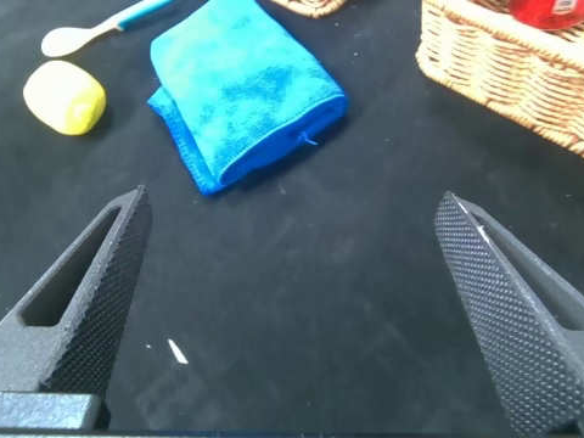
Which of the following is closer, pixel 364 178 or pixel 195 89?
pixel 364 178

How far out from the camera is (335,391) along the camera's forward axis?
0.232 m

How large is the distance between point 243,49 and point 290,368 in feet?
0.781

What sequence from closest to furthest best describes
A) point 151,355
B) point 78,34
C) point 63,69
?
1. point 151,355
2. point 63,69
3. point 78,34

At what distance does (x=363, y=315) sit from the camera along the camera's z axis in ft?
0.802

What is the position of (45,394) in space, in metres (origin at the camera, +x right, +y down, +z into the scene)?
(-0.041, 0.030, 0.063)

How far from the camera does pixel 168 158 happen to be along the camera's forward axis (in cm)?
33.6

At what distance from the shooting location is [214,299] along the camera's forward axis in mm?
274

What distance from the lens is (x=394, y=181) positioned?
0.272 meters

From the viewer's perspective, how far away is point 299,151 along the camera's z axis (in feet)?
0.990

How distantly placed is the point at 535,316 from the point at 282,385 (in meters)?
0.185

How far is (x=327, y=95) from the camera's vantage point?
0.284 metres

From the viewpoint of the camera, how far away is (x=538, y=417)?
0.082 meters

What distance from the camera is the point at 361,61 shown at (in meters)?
0.317

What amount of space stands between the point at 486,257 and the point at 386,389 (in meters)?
0.150

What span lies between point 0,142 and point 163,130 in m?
0.216

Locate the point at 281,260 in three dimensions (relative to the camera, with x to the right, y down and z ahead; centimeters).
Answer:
(-0.8, 2.9, 27.2)

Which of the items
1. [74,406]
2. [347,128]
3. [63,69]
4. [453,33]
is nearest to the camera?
[74,406]

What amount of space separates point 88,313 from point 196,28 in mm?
308

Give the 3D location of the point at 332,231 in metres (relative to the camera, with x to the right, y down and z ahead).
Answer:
(0.027, 0.009, 0.270)

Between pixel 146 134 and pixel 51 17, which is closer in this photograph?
pixel 146 134

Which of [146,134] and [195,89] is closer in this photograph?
[195,89]

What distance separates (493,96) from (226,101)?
18.0cm
